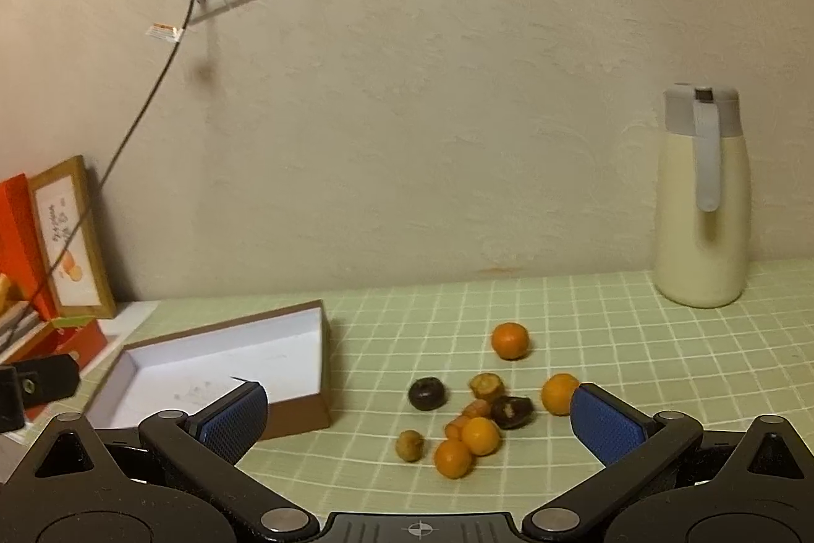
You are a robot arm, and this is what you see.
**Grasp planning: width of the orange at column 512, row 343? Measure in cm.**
4.2 cm

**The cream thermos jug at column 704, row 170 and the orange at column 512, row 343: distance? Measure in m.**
Looks like 0.281 m.

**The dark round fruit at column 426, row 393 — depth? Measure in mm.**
Its depth is about 452 mm.

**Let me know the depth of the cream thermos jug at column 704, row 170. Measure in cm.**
I'd estimate 40.7 cm.

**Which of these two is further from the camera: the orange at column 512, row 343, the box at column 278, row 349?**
Probably the box.

